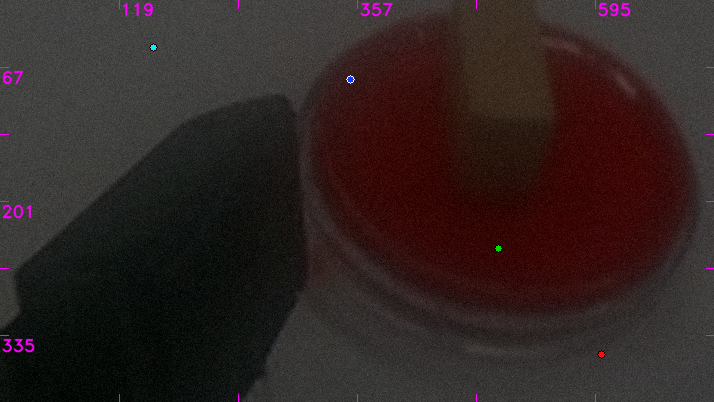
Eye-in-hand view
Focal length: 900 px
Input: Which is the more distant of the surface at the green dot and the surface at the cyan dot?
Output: surface at the cyan dot
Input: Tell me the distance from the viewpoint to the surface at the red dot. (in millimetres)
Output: 163
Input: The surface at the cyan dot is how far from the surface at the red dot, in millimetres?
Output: 114
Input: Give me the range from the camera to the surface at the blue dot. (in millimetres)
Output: 180
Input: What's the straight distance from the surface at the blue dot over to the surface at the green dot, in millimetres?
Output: 48
